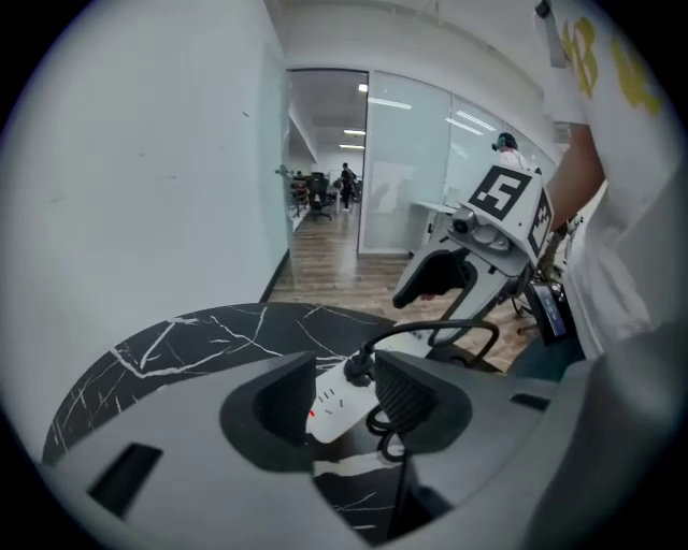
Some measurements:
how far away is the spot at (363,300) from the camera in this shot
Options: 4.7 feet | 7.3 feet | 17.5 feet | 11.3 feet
4.7 feet
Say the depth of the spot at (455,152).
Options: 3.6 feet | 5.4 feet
5.4 feet
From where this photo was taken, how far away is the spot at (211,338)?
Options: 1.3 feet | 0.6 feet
0.6 feet
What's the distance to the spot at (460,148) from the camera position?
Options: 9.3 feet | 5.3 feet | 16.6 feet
5.3 feet
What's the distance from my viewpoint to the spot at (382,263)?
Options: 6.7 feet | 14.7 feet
6.7 feet
